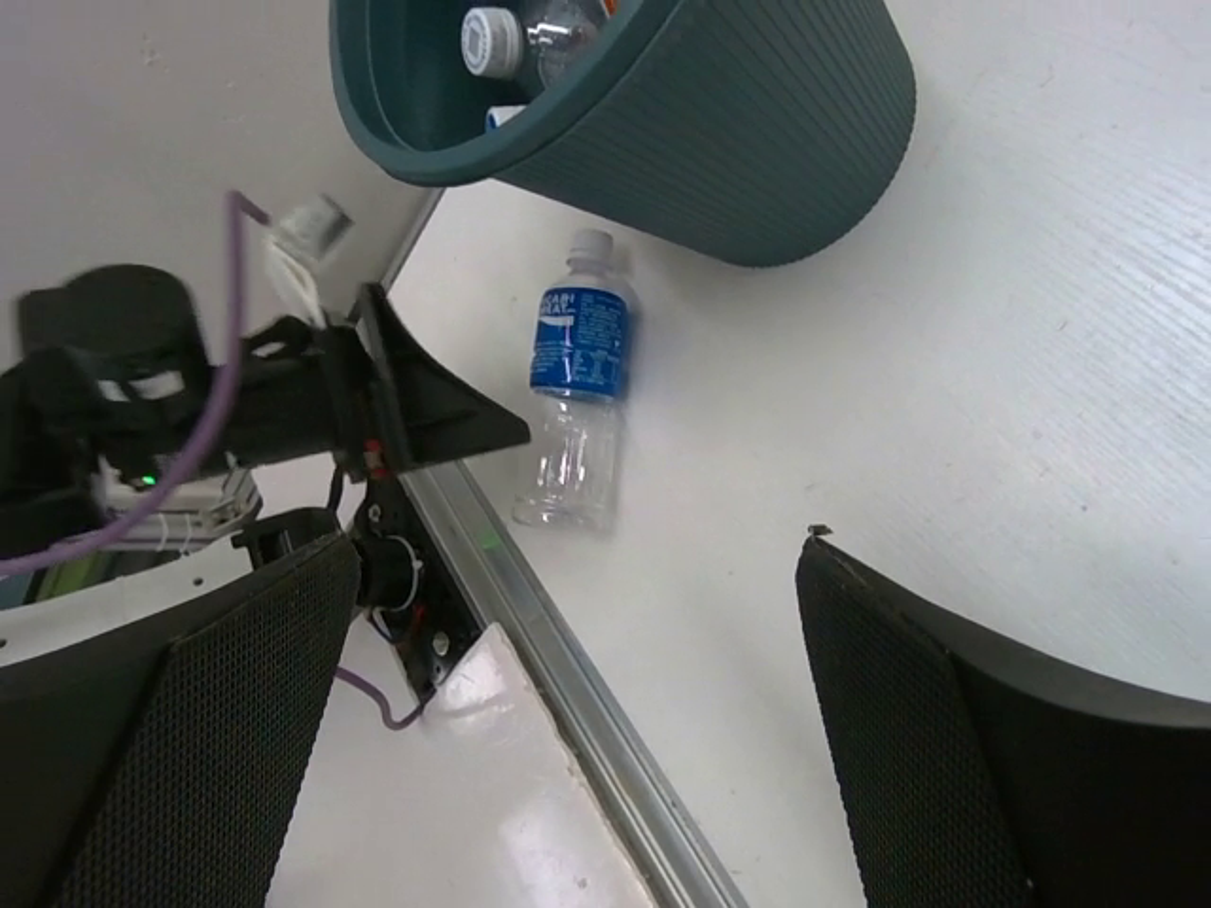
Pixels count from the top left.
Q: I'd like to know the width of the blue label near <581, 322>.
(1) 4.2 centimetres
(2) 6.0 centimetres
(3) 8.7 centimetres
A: (2)
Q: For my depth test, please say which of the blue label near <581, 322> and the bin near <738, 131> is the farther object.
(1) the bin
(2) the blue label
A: (2)
